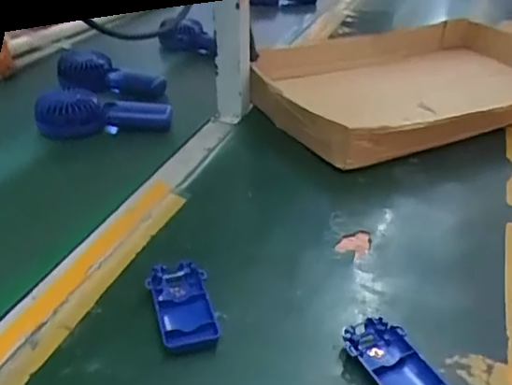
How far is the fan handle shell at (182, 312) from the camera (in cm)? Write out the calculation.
Edge pixels: (160, 264), (180, 352)
Real size ≈ 7.6 cm
Size in the image = √((180 − 160)² + (352 − 264)²) = 90 px
Focal length ≈ 550 px
Distance from the camera = focal length × real size / size in the image = 550 × 7.6 / 90 = 46.4 cm
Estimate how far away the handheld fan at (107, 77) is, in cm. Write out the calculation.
Edge pixels: (56, 66), (166, 82)
Real size ≈ 18.5 cm
Size in the image = √((166 − 56)² + (82 − 66)²) = 111 px
Distance from the camera = focal length × real size / size in the image = 550 × 18.5 / 111 = 91.7 cm
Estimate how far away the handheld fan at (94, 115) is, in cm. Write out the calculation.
Edge pixels: (34, 116), (171, 107)
Real size ≈ 19.4 cm
Size in the image = √((171 − 34)² + (116 − 107)²) = 137 px
Distance from the camera = focal length × real size / size in the image = 550 × 19.4 / 137 = 77.9 cm
